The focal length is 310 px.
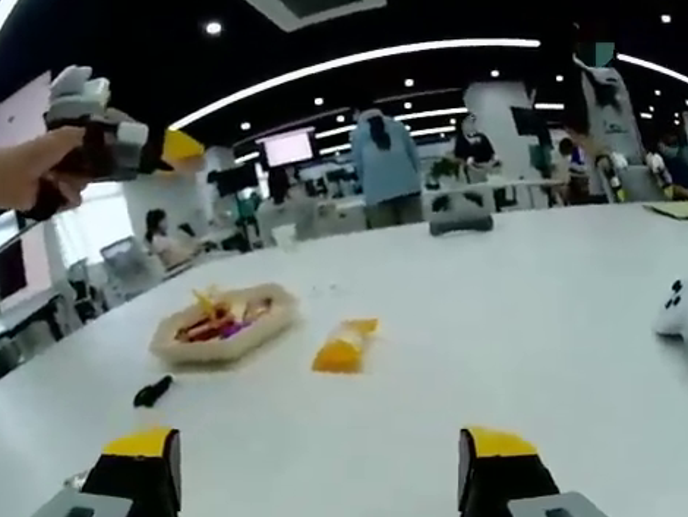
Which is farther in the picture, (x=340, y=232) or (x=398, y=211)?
(x=340, y=232)

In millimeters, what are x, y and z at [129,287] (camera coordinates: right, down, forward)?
(-1538, 179, 1839)

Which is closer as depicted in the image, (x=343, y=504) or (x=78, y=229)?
(x=343, y=504)

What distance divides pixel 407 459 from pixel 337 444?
0.156ft

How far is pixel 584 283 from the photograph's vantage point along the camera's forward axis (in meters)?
0.310

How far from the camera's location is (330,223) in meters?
2.806

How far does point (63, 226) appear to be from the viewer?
2.760 m

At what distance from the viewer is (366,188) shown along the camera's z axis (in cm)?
212.8

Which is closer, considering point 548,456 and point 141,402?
point 548,456

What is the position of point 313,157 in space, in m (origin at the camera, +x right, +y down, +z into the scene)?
(-0.287, -1.019, 2.990)

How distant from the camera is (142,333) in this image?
0.470 meters

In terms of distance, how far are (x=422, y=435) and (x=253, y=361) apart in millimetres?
202

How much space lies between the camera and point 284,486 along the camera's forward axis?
0.461ft

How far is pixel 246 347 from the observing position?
31.9 cm

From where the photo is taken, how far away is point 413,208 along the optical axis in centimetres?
215.5

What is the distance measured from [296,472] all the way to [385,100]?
6018mm

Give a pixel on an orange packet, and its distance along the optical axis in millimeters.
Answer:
[346,344], 265 millimeters

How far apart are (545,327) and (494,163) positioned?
3.788 m
